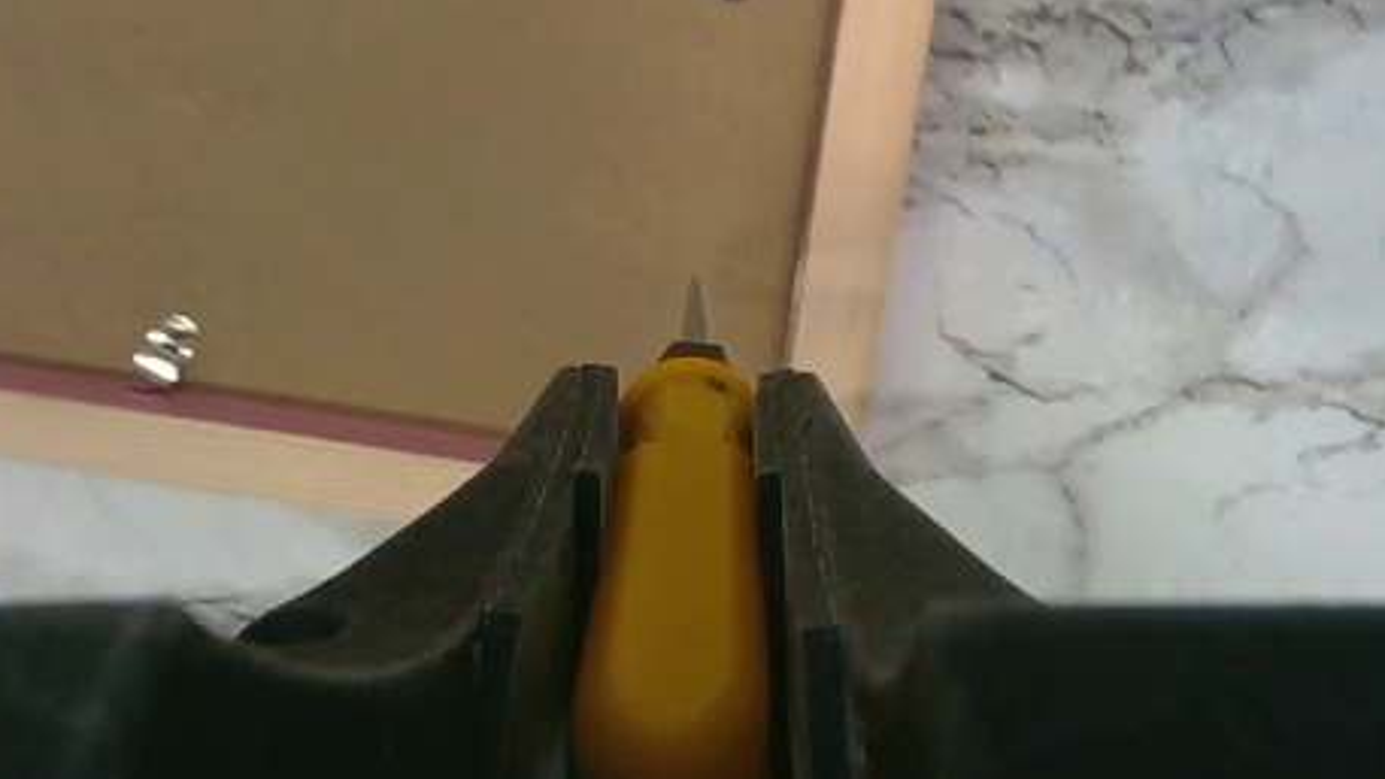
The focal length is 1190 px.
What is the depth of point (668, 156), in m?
0.218
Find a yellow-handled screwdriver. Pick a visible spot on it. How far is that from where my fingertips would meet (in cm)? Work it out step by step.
Where the fingertips would meet: at (699, 400), depth: about 14.9 cm
Yellow-handled screwdriver: at (668, 707), depth: about 8.8 cm
Ahead = object depth - fingertip depth = 8.8 - 14.9 = -6.1 cm
Right of the fingertips: about 0.0 cm
Down from the fingertips: about 1.5 cm
Distance = sqrt(ahead^2 + right^2 + down^2) = sqrt((-6.1)^2 + 0.0^2 + 1.5^2) = 6.3 cm
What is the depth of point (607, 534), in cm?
10.8
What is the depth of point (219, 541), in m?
0.258
